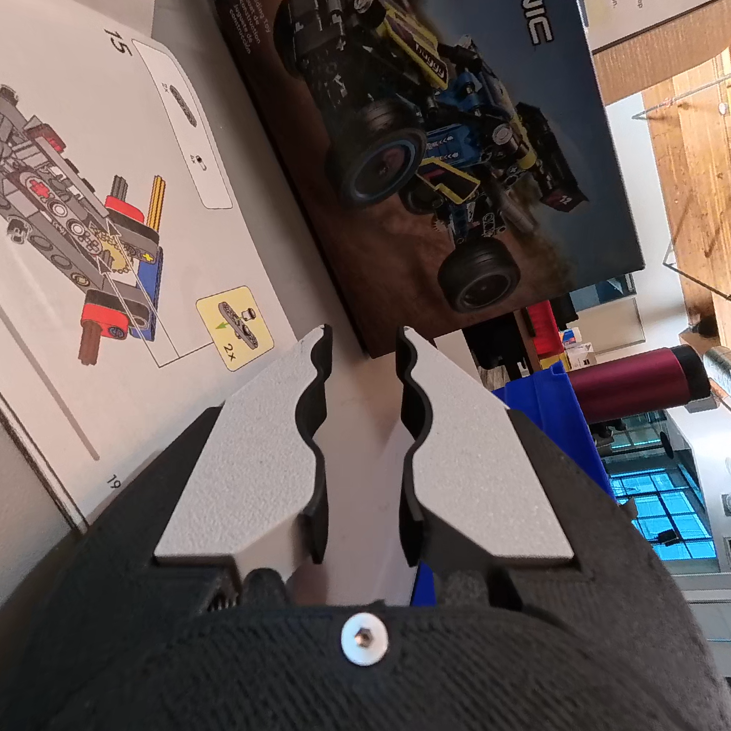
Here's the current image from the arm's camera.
* **nearer item, the open instruction booklet at column 47, row 200 vs the blue bin at column 545, row 403:** open instruction booklet
* **more remote of the maroon bottle at column 631, row 383 and the point at column 352, row 371:** maroon bottle at column 631, row 383
* **distance from camera to the point at column 43, row 533 (cm):** 7.7
* **the point at column 13, row 248 camera distance (cm):** 8.5
* **the point at column 67, row 263 depth value (cm):** 9.4
* **distance the blue bin at column 545, row 403 to the maroon bottle at column 631, row 383 (cm):** 16.6
